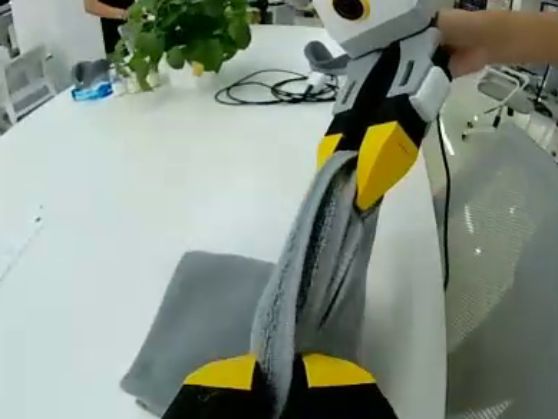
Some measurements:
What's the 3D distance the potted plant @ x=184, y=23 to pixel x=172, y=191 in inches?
Roughly 17.1 inches in a straight line.

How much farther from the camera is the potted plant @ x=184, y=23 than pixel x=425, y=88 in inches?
Around 17.2 inches deeper.

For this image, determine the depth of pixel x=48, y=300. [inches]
Close to 11.2 inches.

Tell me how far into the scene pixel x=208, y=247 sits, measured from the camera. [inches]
Around 14.1 inches.

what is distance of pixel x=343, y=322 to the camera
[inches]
Its depth is about 5.1 inches.

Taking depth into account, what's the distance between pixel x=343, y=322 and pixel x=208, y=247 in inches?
~10.0 inches

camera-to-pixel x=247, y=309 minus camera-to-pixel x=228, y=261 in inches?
I'd say -1.8 inches.

